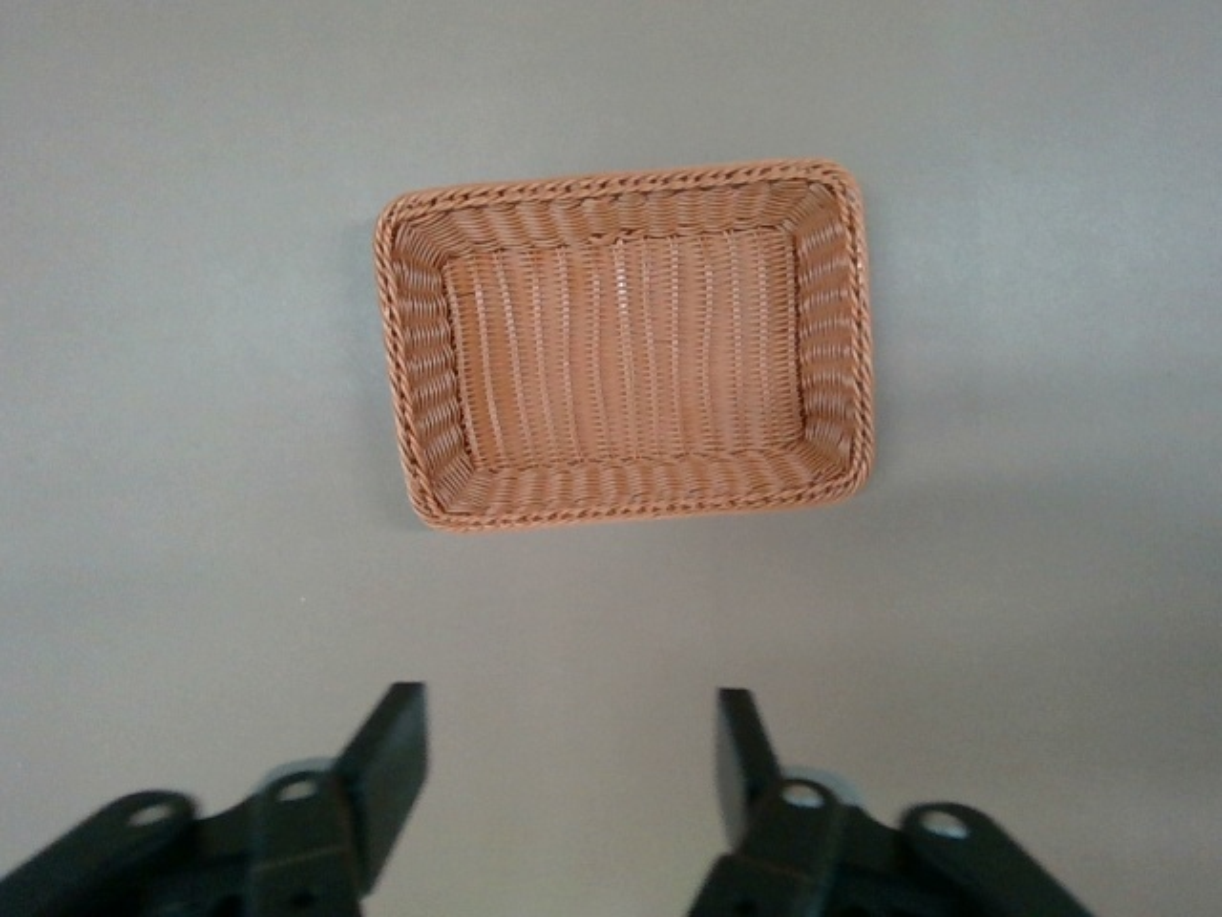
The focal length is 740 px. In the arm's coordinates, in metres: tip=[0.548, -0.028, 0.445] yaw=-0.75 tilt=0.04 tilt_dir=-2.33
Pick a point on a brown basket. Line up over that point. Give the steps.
Brown basket: pixel (621, 344)
Where the gripper would land: (604, 480)
Error right in the image ≈ 0.014 m
Error up in the image ≈ 0.105 m
Image right, in the arm's axes = (cos(yaw), sin(yaw)) = (cos(-0.75), sin(-0.75)) = (0.732, -0.682)
Image up, in the arm's axes = (-sin(yaw), cos(yaw)) = (0.682, 0.732)
Move = error right × image right + error up × image up = 0.014 × (0.732, -0.682) + 0.105 × (0.682, 0.732) = (0.082, 0.067) m
New position = tip + move = (0.548, -0.028) + (0.082, 0.067) = (0.630, 0.039) m
Length of the move = √(0.082² + 0.067²) = 0.106 m
Lined up before the move (within 0.02 m)? 0.106 ≥ 0.02, so no
